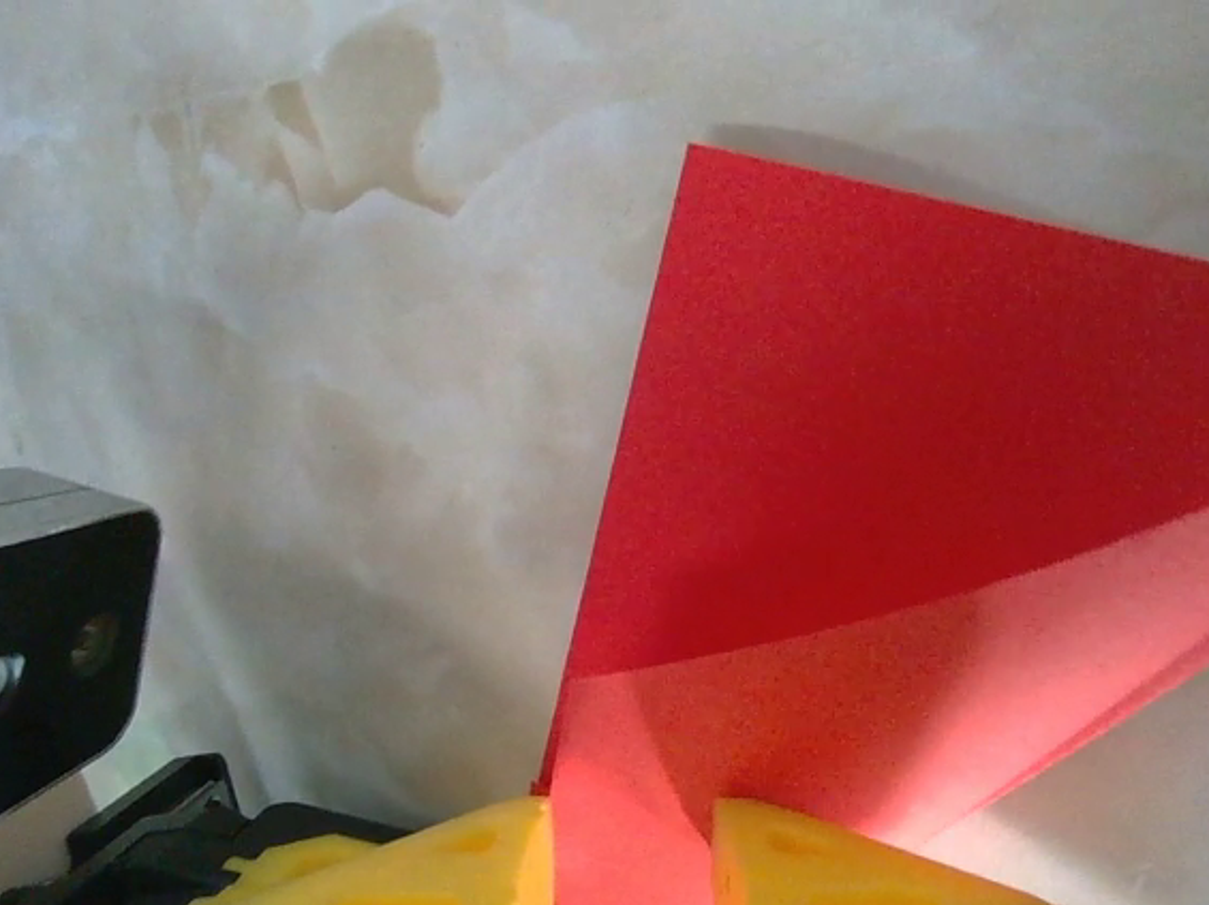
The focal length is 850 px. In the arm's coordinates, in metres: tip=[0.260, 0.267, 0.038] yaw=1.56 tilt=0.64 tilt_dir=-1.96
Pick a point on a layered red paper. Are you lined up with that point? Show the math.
Layered red paper: at (963, 471)
Where the gripper would land if lowered straight down: (711, 773)
Gap right in the picture ~ 0.027 m
Gap up in the picture ~ 0.040 m
Picture right, in the arm's axes = (cos(yaw), sin(yaw)) = (cos(1.56), sin(1.56)) = (0.011, 1.000)
Picture up, in the arm's axes = (-sin(yaw), cos(yaw)) = (-1.000, 0.011)
Move = gap right * picture right + gap up * picture up = 0.027 * (0.011, 1.000) + 0.040 * (-1.000, 0.011) = (-0.040, 0.027) m
Target = tip + move = (0.260, 0.267) + (-0.040, 0.027) = (0.220, 0.294) m
Length of the move = sqrt((-0.040)**2 + 0.027**2) = 0.048 m
Lined up (within 0.02 m)? 0.048 >= 0.02, so no
